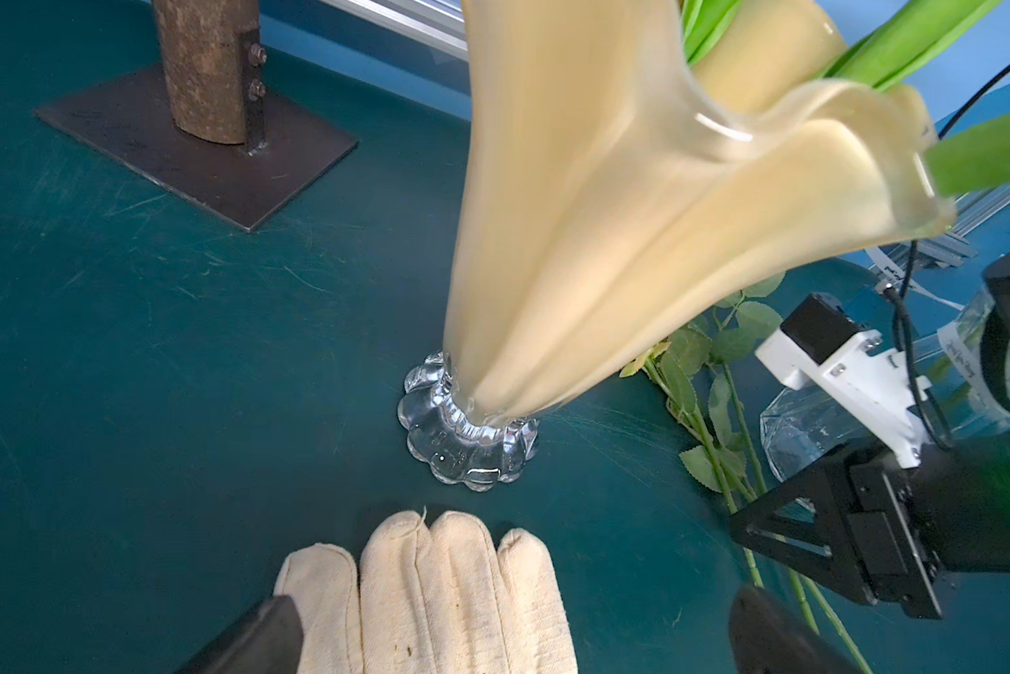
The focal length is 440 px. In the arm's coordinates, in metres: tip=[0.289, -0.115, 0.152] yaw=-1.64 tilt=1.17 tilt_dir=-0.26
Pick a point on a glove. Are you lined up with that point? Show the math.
Glove: pixel (441, 589)
Spot straight below the gripper: (399, 650)
Error right in the image ≈ 0.016 m
Error up in the image ≈ 0.022 m
Image right, in the arm's axes = (cos(yaw), sin(yaw)) = (cos(-1.64), sin(-1.64)) = (-0.069, -0.998)
Image up, in the arm's axes = (-sin(yaw), cos(yaw)) = (0.998, -0.069)
Move = error right × image right + error up × image up = 0.016 × (-0.069, -0.998) + 0.022 × (0.998, -0.069) = (0.021, -0.017) m
Goal = tip + move = (0.289, -0.115) + (0.021, -0.017) = (0.310, -0.132) m
Length of the move = √(0.021² + (-0.017)²) = 0.027 m
Lined up (within 0.02 m)? 0.027 ≥ 0.02, so no
